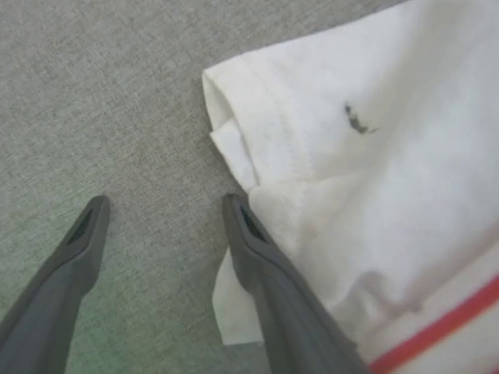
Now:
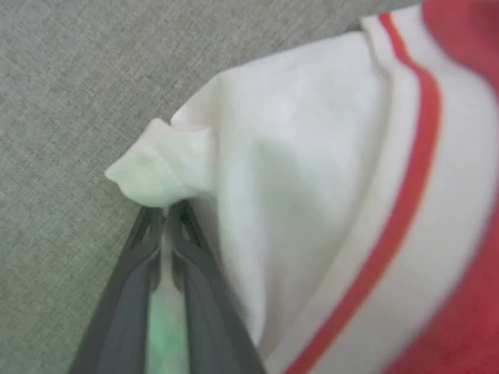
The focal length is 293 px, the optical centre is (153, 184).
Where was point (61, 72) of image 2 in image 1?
out of view
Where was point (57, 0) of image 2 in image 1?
out of view
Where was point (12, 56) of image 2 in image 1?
out of view
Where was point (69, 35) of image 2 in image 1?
out of view
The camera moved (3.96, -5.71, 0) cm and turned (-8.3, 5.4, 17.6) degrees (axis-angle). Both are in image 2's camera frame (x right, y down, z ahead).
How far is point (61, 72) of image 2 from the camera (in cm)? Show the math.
Same point in image 1: out of view, so can't triangulate
Depth by eye ≈ 9.8 cm
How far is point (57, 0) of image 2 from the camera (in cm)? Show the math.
Same point in image 1: out of view, so can't triangulate
Depth by eye ≈ 9.7 cm
